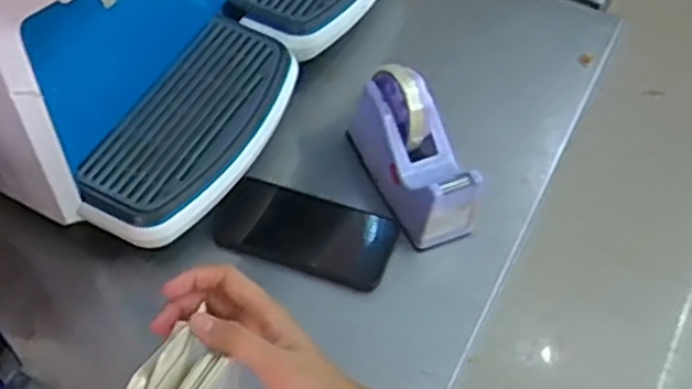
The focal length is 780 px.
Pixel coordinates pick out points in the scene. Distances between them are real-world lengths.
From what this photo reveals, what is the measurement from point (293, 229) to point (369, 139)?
0.381 feet

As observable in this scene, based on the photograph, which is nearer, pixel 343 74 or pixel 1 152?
pixel 1 152

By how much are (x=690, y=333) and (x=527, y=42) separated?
1.245m

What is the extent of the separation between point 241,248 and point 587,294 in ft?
4.954

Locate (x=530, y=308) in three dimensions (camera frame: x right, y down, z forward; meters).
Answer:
(0.465, 0.293, 2.056)

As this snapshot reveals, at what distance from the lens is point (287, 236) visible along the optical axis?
766 millimetres

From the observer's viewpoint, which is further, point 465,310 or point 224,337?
point 465,310

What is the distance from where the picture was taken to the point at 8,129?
0.592 m

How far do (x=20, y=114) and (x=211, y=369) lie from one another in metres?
0.262

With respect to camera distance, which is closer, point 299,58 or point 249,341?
point 249,341

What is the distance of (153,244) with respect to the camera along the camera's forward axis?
69.6 centimetres

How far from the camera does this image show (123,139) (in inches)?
28.33

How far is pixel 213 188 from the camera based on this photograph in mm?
710

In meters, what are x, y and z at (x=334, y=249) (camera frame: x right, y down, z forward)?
(-0.012, 0.053, 0.748)

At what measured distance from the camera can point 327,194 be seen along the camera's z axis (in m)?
0.854

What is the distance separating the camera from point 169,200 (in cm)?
69.2

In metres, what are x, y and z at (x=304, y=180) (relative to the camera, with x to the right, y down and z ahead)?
(-0.047, -0.016, 0.877)

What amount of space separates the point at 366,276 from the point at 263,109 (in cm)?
19.2

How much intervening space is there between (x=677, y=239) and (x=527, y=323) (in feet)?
1.527

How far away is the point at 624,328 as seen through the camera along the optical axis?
6.826 feet

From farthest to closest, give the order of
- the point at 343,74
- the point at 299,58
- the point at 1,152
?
the point at 343,74
the point at 299,58
the point at 1,152

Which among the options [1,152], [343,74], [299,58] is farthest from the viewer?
[343,74]

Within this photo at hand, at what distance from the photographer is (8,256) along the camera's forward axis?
2.711 ft
